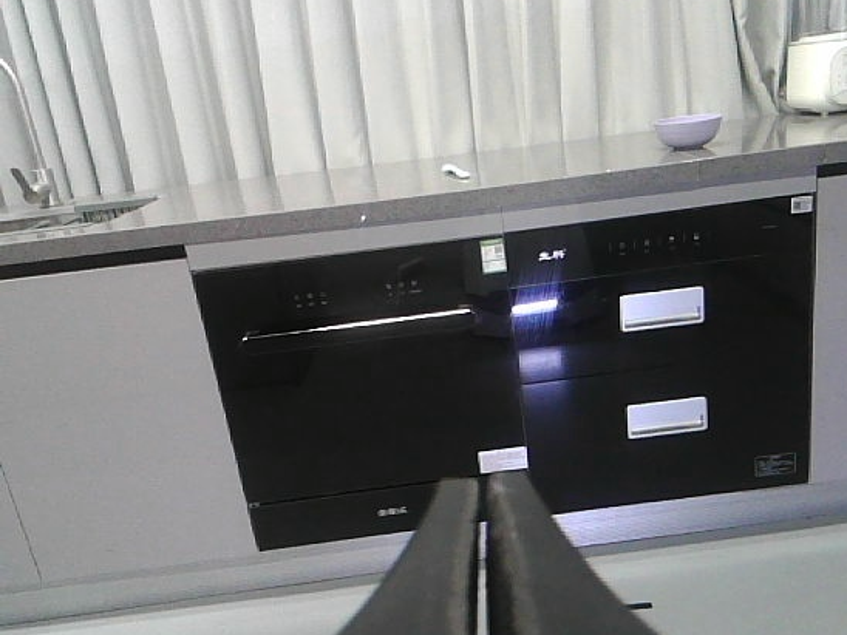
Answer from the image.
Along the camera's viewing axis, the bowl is 1.49 m out.
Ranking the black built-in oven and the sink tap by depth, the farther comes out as the sink tap.
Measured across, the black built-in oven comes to 0.58 m.
